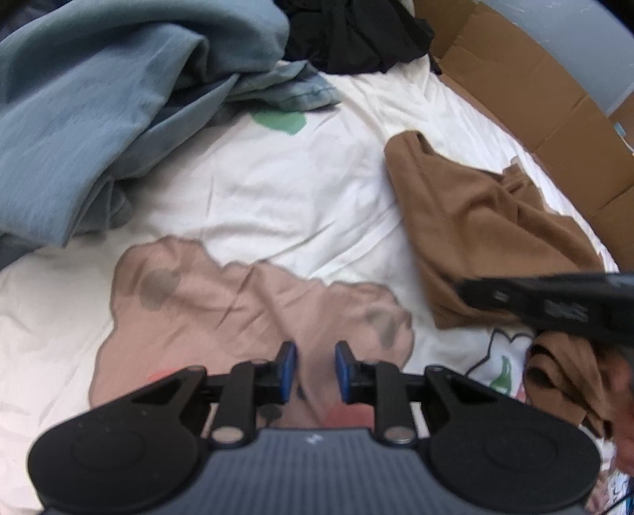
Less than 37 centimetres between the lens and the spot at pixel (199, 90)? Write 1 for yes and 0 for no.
1
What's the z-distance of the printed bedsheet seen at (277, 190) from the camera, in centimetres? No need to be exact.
21 centimetres
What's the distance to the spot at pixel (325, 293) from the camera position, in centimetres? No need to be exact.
20 centimetres
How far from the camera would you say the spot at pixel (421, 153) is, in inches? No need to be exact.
10 inches
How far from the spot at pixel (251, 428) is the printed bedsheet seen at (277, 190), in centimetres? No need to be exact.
18 centimetres
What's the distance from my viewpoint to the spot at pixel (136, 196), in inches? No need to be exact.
7 inches
